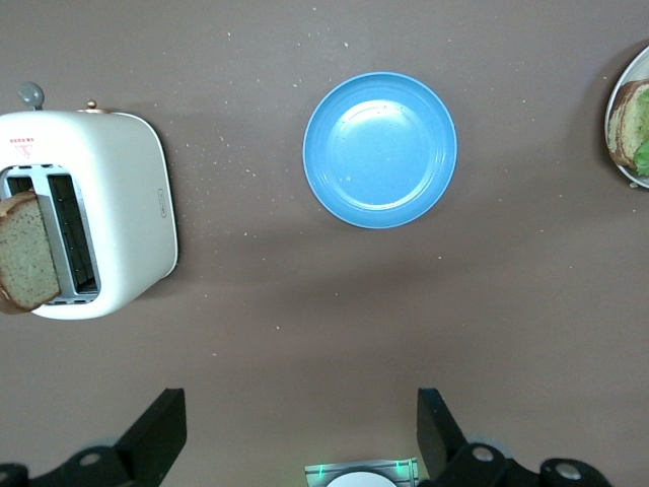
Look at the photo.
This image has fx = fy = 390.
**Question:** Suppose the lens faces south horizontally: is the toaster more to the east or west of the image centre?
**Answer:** east

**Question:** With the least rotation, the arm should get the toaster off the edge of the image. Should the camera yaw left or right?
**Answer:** right

